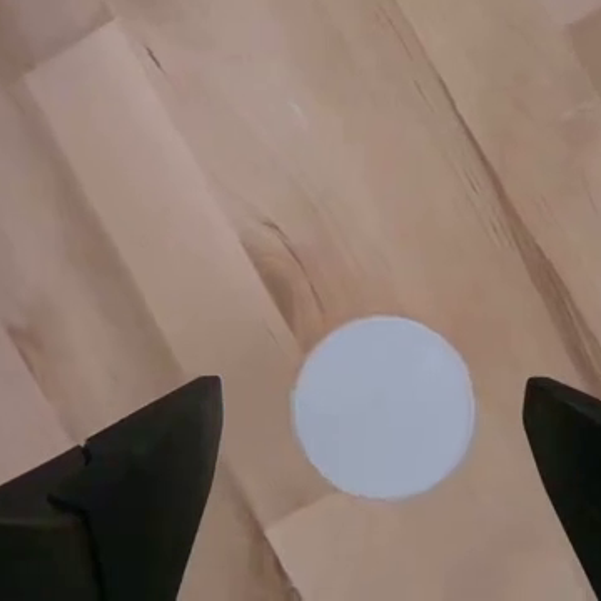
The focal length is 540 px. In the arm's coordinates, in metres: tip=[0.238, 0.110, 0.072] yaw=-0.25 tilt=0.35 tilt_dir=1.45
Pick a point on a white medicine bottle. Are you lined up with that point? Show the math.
White medicine bottle: pixel (381, 409)
Where the gripper would land: (376, 378)
Error right in the picture ≈ 0.001 m
Error up in the picture ≈ -0.007 m
Picture right, in the arm's axes = (cos(yaw), sin(yaw)) = (cos(-0.25), sin(-0.25)) = (0.969, -0.247)
Picture up, in the arm's axes = (-sin(yaw), cos(yaw)) = (0.247, 0.969)
Move = error right · picture right + error up · picture up = 0.001 · (0.969, -0.247) + (-0.007) · (0.247, 0.969) = (-0.001, -0.007) m
Goal = tip + move = (0.238, 0.110) + (-0.001, -0.007) = (0.237, 0.103) m
Length of the move = √((-0.001)² + (-0.007)²) = 0.007 m
Lined up (within 0.02 m)? 0.007 < 0.02, so yes
